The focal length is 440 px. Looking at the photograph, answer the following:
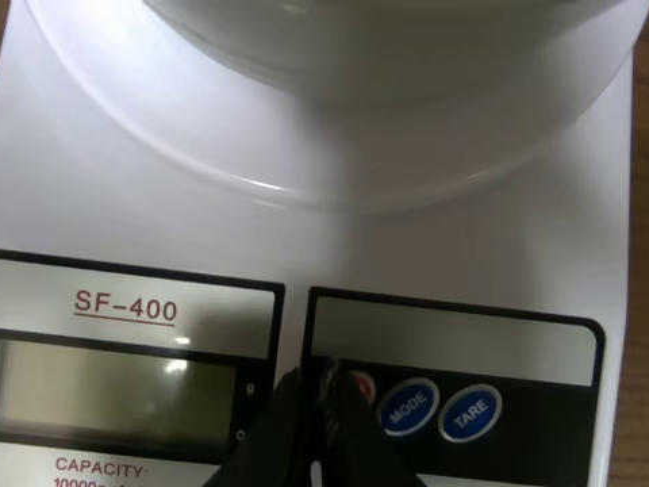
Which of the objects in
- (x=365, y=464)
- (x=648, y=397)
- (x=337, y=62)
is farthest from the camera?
(x=648, y=397)

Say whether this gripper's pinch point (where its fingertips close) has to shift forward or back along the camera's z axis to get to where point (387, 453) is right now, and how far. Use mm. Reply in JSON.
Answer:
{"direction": "back", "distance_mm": 34}

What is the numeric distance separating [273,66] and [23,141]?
60mm

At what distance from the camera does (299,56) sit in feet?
0.272

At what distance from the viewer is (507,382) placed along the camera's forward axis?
0.325 ft

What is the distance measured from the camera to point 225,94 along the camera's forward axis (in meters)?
0.090

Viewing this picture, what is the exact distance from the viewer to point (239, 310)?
0.097m

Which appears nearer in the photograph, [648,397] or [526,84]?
[526,84]

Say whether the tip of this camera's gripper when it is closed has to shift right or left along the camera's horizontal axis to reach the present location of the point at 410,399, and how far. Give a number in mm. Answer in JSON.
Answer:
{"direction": "right", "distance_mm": 21}

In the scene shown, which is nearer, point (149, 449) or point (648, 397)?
point (149, 449)

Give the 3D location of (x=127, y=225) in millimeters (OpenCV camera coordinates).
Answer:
(-43, -4, 96)

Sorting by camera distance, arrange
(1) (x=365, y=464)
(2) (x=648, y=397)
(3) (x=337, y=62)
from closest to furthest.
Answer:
(1) (x=365, y=464), (3) (x=337, y=62), (2) (x=648, y=397)

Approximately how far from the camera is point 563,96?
0.093 meters

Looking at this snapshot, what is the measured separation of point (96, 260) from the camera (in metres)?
0.095

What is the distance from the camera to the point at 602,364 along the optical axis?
100 millimetres

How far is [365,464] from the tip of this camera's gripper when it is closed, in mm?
37

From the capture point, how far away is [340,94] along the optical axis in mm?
89

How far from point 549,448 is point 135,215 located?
107 mm

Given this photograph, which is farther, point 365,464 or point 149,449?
point 149,449

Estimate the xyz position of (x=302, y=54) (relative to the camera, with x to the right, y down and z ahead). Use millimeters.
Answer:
(-4, -36, 83)

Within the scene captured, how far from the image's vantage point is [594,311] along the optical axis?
100mm

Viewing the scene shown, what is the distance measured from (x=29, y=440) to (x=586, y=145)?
0.470ft

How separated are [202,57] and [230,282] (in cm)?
4.7

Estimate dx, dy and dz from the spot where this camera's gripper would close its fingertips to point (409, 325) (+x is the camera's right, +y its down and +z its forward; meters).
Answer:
(0.021, -0.015, 0.003)

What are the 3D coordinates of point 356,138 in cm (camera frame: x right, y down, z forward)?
(0.7, -2.2, 9.3)

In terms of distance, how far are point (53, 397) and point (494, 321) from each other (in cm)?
9.9

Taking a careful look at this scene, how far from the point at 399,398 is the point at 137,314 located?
0.061 m
